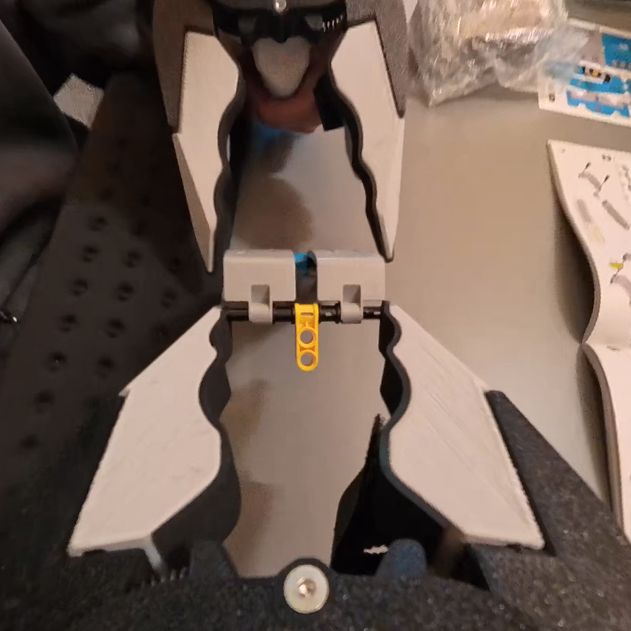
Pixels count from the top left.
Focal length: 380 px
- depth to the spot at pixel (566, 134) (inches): 13.1
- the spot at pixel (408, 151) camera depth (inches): 12.1
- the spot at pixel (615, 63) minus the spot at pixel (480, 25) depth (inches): 3.0
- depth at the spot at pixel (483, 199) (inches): 11.6
